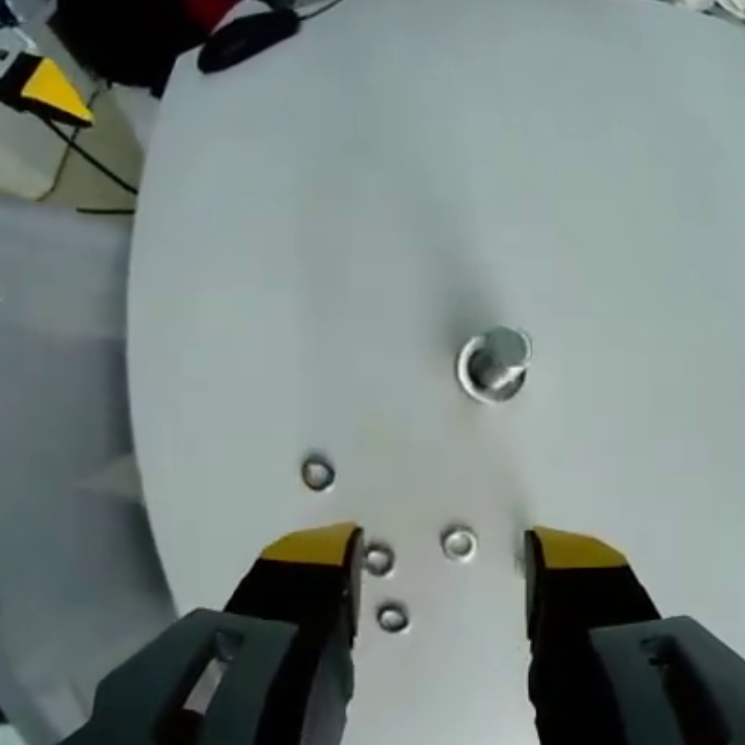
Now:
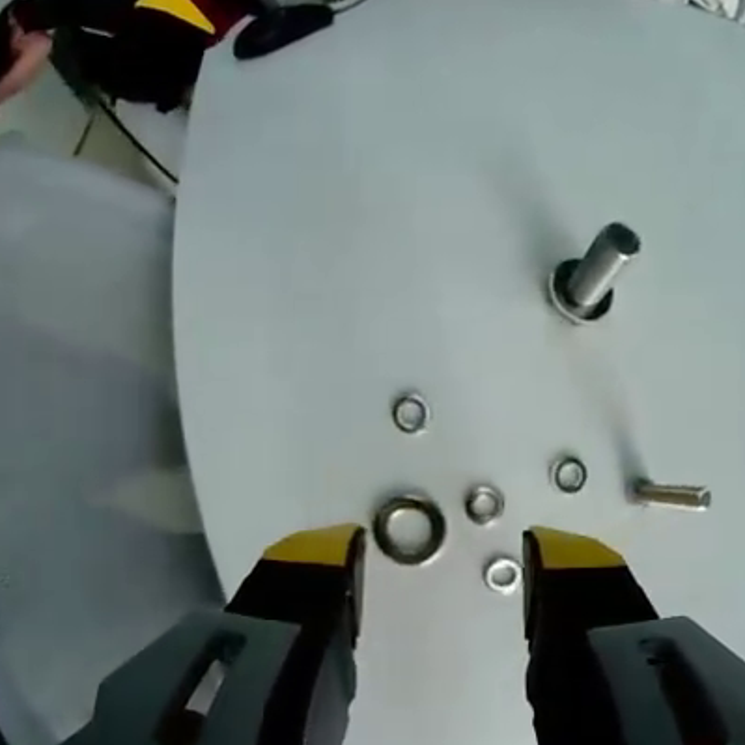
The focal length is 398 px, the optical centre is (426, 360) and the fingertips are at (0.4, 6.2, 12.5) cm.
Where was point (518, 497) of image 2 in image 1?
[408, 558]
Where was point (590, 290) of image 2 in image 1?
[498, 375]
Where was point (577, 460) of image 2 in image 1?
[470, 530]
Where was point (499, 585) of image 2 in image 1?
[391, 629]
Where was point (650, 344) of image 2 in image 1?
[565, 426]
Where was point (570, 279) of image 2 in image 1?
[473, 364]
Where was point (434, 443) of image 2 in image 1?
[337, 501]
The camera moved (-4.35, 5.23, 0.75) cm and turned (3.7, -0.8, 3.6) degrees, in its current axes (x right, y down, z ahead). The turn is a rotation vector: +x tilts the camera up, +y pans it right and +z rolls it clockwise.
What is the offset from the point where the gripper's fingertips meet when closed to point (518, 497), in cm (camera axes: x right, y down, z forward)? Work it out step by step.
Match in image 1: (408, 558)
Lens distortion: too large to triangulate
Depth ≈ 18.0 cm
Right of the camera ≈ 4.4 cm
Down from the camera ≈ 6.6 cm
From the fingertips = (right, down, depth) - fingertips = (4.4, 6.6, 18.0) - (0.4, 6.2, 12.5) = (4.0, 0.4, 5.5) cm
Is that point where the fingertips would close? no
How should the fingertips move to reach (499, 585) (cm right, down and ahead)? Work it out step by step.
Match in image 1: (391, 629)
Lens distortion: too large to triangulate
Depth ≈ 16.8 cm
Right of the camera ≈ 3.5 cm
Down from the camera ≈ 10.9 cm
From the fingertips = (right, down, depth) - fingertips = (3.5, 10.9, 16.8) - (0.4, 6.2, 12.5) = (3.1, 4.7, 4.3) cm
Is that point where the fingertips would close? no
